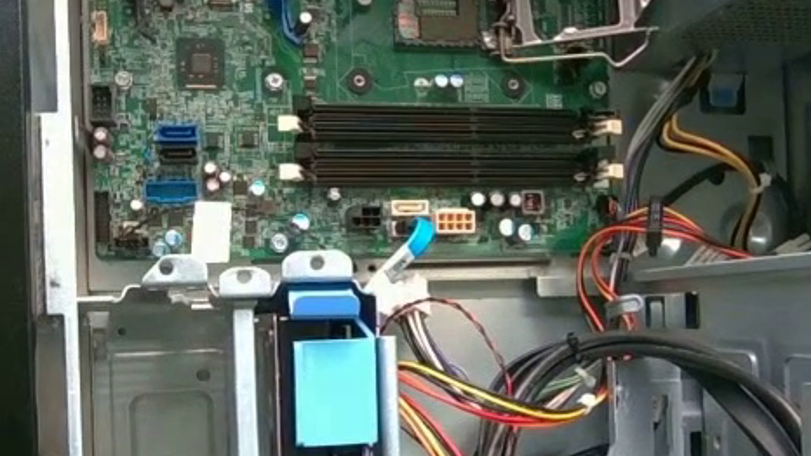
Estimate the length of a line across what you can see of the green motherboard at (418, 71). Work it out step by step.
Physical span ≈ 23.9 cm
Edge pixels: (89, 71), (606, 71)
Apparent span = 606 - 89 = 517 px
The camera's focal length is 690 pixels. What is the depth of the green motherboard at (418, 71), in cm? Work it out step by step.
Distance from the camera = focal length * physical span / apparent span = 690 * 23.9 / 517 = 31.9 cm
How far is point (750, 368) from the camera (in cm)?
24.6
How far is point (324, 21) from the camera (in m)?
0.31
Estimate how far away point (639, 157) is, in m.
0.32
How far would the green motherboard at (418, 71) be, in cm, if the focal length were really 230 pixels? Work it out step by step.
Distance from the camera = focal length * physical span / apparent span = 230 * 23.9 / 517 = 10.6 cm
